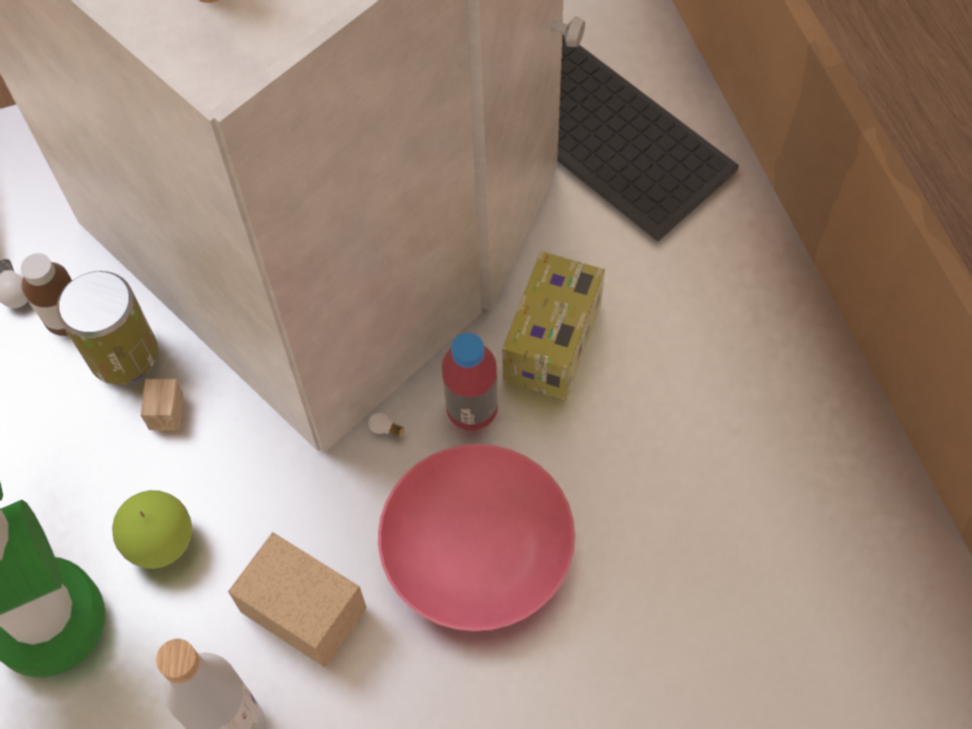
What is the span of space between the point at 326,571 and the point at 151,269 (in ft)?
1.19

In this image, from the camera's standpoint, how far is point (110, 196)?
4.190 feet

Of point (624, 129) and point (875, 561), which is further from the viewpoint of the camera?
point (624, 129)

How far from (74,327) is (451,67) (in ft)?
1.58

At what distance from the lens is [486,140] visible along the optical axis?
3.846ft

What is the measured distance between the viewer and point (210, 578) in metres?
1.30

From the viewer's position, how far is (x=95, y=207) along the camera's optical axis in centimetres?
136.4

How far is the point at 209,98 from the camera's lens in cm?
89.7

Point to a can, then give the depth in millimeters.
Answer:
(107, 327), 1306 millimeters

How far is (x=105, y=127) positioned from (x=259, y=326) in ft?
0.68

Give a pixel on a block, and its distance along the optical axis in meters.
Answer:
(161, 404), 1.350 meters

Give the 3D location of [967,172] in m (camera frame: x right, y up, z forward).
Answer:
(0.820, 0.327, 2.333)

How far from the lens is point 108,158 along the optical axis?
117.8cm

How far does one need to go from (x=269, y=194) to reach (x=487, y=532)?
462 mm

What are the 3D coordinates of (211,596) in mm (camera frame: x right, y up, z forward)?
(-260, -219, 1296)

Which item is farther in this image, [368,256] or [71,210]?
[71,210]

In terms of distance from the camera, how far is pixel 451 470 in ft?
4.35

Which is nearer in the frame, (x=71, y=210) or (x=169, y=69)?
(x=169, y=69)

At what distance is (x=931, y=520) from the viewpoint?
131.4 cm
